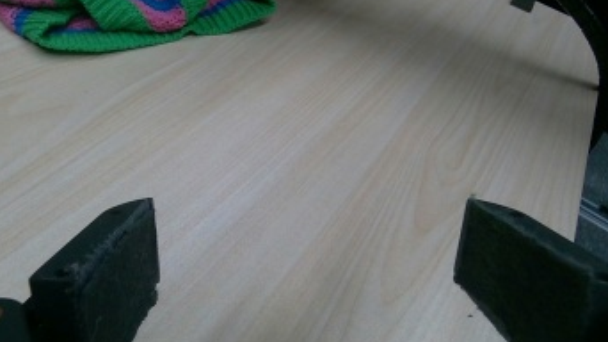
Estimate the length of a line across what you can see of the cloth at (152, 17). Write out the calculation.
Physical size ≈ 15.0 cm
Edges: (0, 17), (262, 17)
Apparent size = 262 - 0 = 262 px
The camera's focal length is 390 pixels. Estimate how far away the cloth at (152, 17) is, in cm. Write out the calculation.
Distance from the camera = focal length × physical size / apparent size = 390 × 15.0 / 262 = 22.3 cm
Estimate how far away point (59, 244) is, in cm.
14.4
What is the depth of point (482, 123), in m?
0.241
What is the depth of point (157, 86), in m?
0.205
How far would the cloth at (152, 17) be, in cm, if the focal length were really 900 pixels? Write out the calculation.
Distance from the camera = focal length × physical size / apparent size = 900 × 15.0 / 262 = 51.5 cm
